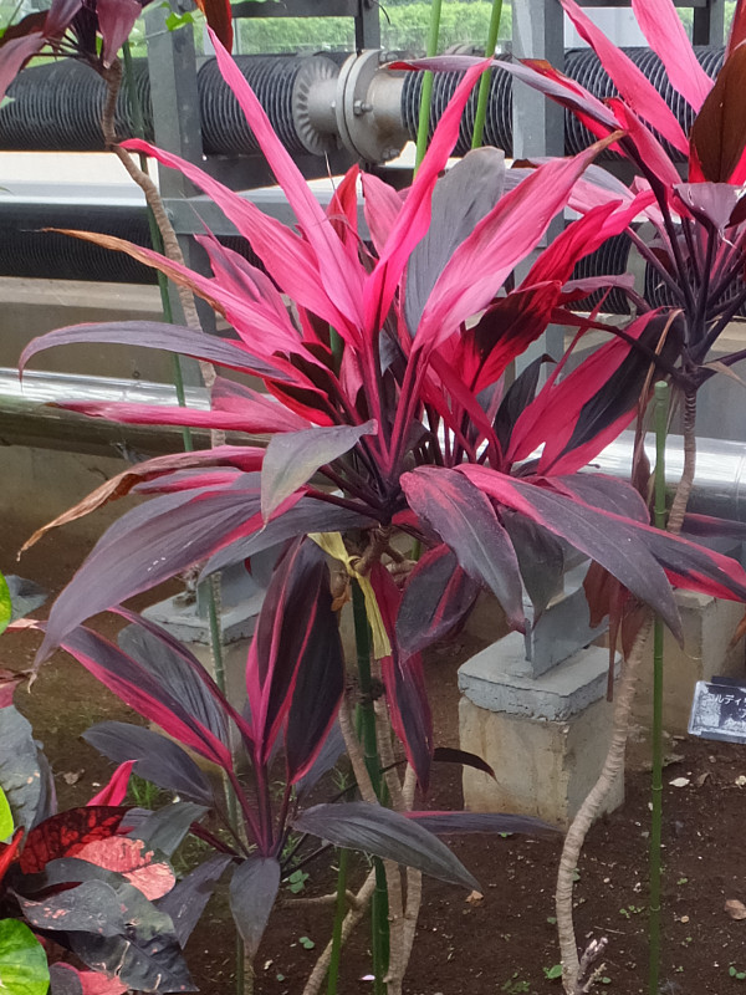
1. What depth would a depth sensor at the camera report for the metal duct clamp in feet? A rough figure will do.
12ft
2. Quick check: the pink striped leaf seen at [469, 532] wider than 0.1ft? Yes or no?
Yes
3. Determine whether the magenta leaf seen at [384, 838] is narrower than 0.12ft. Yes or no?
No
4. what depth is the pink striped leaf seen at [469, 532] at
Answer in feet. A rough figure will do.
6ft
